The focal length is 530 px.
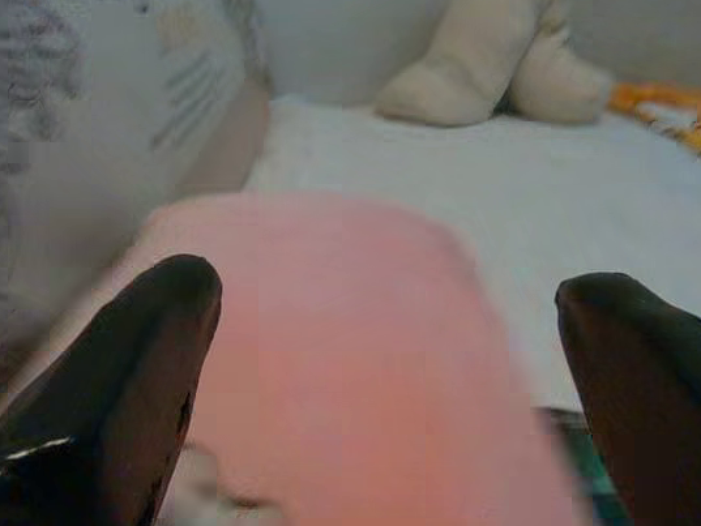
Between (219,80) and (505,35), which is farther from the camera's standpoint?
(505,35)

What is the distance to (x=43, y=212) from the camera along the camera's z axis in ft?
1.01

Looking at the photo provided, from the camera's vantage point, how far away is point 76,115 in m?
0.35

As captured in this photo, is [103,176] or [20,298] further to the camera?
[103,176]

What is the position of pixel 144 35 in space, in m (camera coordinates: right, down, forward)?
(-0.188, -0.207, 0.480)

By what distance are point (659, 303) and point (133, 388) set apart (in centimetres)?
7.6

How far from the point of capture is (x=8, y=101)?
284mm

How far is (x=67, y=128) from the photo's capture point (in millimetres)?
338

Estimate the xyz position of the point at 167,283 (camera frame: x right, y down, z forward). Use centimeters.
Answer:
(-3.0, 0.3, 8.7)

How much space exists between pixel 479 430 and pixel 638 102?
46.48 inches

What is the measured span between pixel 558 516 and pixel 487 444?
0.110ft

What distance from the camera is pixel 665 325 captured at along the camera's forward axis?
0.08m

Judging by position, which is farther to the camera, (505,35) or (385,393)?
(505,35)

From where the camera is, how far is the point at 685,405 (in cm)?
6.6

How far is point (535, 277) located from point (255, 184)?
393 millimetres

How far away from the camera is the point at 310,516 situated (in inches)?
6.24

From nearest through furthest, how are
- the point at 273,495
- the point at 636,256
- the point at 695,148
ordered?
the point at 273,495
the point at 636,256
the point at 695,148

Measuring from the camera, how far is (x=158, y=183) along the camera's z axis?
485 millimetres

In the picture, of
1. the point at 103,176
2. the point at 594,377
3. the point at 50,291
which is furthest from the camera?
the point at 103,176

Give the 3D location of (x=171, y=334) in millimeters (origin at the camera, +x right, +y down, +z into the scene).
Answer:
(-26, 10, 78)

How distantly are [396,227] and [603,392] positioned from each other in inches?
9.72

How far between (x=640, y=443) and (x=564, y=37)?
3.807ft

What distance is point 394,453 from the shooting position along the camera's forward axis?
0.601ft
